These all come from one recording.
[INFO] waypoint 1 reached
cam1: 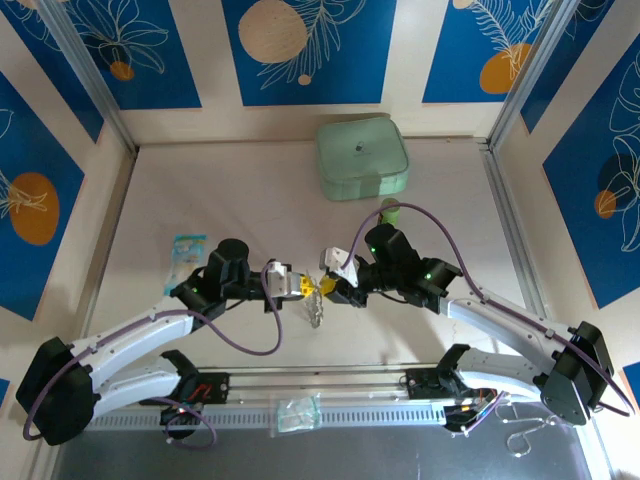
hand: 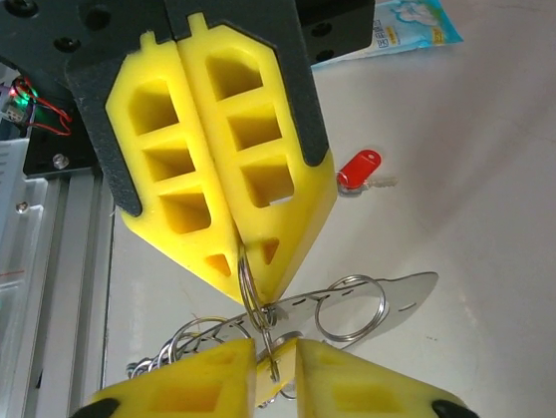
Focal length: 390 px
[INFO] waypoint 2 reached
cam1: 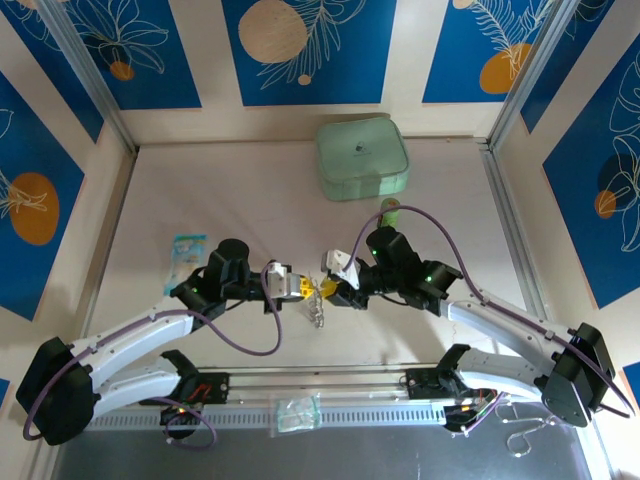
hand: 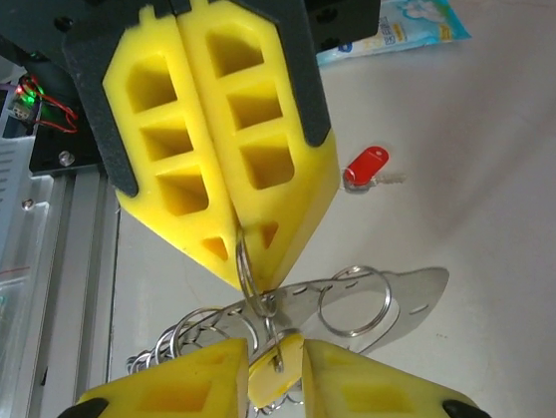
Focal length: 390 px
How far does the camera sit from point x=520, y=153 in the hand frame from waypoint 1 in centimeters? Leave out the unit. 35.5
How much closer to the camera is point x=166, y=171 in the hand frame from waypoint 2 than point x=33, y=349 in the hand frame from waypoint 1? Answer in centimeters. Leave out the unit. 18.4
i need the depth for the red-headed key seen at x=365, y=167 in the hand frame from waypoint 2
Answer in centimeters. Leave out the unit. 33.8
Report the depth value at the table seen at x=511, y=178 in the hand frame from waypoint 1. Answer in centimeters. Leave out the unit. 34.1
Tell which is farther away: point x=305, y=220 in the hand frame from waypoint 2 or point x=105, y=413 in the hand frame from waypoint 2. point x=305, y=220 in the hand frame from waypoint 2
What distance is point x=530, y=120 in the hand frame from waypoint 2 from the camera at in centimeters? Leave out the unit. 36.7
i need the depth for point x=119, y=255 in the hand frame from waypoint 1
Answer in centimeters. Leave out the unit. 30.7
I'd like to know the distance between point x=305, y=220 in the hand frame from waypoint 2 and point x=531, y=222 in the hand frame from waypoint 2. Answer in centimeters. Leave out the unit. 29.5
